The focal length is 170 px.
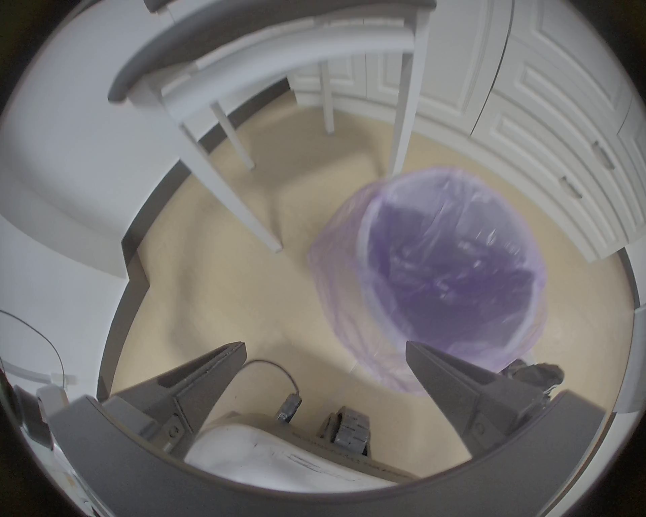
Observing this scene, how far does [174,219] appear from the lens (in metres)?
0.586

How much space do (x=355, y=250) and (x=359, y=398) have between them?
34.2 cm

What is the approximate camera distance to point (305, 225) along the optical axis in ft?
1.524

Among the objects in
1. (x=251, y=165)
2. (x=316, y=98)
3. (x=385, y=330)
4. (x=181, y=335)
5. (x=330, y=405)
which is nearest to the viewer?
(x=385, y=330)

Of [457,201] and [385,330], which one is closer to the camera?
[385,330]

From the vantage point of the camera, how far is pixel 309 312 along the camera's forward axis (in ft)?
1.289

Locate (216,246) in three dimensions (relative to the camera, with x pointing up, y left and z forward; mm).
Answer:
(40, 330, 495)

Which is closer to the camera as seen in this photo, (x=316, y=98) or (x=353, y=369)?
(x=353, y=369)

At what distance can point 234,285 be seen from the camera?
44.3cm

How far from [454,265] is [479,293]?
5.8 cm

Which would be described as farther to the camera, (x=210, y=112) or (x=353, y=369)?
(x=210, y=112)

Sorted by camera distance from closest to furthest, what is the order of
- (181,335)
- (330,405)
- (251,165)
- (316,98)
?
(330,405) → (181,335) → (251,165) → (316,98)

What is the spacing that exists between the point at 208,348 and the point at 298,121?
0.911 metres

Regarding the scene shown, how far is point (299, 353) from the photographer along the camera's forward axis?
365 millimetres

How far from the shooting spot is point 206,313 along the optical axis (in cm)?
43.1

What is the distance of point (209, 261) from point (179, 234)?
23.4 cm

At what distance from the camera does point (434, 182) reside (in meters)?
0.183

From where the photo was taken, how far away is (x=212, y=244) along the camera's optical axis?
50.2 centimetres

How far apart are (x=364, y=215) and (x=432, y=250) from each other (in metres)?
0.134

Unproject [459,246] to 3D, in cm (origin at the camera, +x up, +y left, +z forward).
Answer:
(1.8, -20.0, 21.4)

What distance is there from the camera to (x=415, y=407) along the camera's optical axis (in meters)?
0.282

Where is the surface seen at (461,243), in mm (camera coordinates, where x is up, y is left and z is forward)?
(22, -201, 211)

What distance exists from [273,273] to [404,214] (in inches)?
13.31
